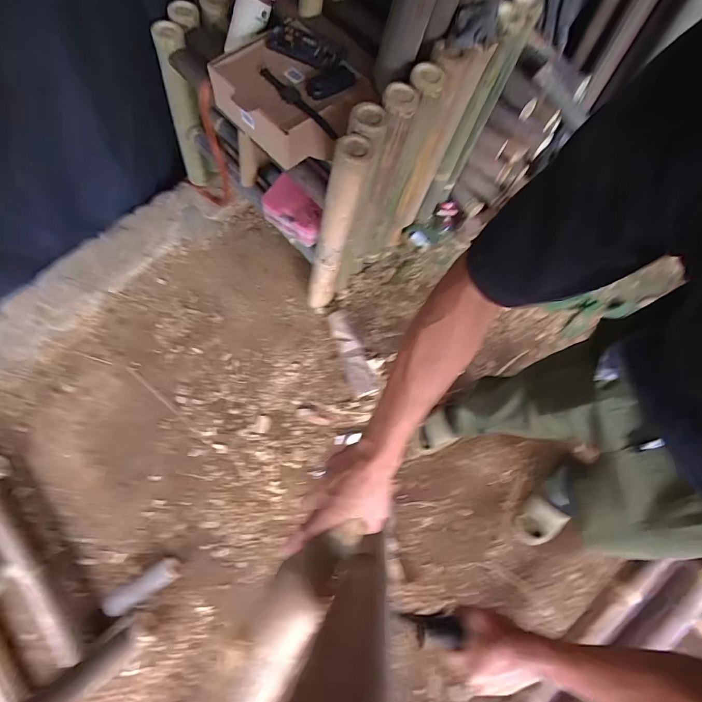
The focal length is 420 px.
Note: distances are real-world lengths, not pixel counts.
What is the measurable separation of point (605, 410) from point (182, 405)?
112.7 centimetres

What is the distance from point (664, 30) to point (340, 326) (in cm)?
134.9

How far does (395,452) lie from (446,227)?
3.624ft

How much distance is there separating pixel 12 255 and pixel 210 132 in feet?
2.317

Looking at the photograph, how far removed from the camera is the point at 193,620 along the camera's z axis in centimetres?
111.5

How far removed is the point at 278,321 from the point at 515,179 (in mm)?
919

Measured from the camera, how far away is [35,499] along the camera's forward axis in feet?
3.881

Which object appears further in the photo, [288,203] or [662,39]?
[662,39]

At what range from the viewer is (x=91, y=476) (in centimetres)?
122.9

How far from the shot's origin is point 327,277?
1165 mm

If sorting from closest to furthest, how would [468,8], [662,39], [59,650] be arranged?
[468,8]
[59,650]
[662,39]

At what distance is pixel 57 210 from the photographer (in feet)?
4.211

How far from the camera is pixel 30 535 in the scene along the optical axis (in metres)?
1.160

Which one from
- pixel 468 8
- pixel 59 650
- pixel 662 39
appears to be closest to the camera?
pixel 468 8

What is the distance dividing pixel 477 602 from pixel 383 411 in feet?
2.987

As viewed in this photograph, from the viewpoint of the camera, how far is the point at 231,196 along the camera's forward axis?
4.661ft

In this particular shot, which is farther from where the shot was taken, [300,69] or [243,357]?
[243,357]

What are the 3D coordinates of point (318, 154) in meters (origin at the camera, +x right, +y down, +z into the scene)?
(-0.069, -0.419, 0.886)

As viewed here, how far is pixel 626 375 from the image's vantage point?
22.35 inches

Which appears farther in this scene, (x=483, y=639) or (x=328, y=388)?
(x=328, y=388)

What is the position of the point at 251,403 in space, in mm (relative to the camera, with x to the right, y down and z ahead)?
(-306, 162, 1278)

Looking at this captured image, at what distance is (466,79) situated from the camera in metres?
0.918

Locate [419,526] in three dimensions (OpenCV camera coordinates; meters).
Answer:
(0.190, 0.489, 1.157)
